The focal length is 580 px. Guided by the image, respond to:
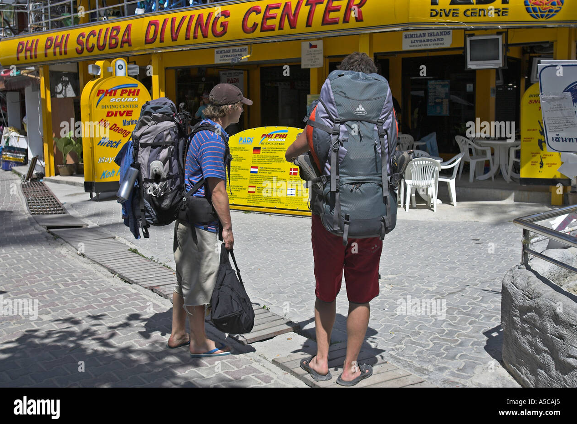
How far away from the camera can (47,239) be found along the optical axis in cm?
866

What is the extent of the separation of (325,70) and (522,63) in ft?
15.2

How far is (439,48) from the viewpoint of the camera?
1091 cm

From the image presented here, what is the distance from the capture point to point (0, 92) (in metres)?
23.3

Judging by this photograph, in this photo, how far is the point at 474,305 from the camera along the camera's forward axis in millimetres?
5468

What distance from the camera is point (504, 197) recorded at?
10643 mm

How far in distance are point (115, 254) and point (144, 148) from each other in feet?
12.4

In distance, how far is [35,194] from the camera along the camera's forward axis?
1375 centimetres

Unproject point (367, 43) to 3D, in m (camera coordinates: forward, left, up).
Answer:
(10.19, -1.39, 2.95)

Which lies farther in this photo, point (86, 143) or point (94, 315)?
point (86, 143)

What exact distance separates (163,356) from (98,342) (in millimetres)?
652

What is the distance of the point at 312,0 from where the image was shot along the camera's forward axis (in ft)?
33.8

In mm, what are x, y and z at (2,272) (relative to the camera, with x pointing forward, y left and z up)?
(6774, 3335, -708)

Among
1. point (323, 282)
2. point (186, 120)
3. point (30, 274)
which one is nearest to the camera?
point (323, 282)

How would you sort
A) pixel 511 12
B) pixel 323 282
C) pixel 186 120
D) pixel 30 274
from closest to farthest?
pixel 323 282, pixel 186 120, pixel 30 274, pixel 511 12

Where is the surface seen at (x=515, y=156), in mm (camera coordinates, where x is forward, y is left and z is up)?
(12487, -4857, 1195)

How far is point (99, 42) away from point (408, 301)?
11264 millimetres

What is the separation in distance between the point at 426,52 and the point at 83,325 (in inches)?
429

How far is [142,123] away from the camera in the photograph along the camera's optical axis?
13.9ft

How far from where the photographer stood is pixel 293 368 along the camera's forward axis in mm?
4038

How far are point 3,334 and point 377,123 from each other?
3.54m

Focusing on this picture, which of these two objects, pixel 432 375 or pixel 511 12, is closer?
pixel 432 375
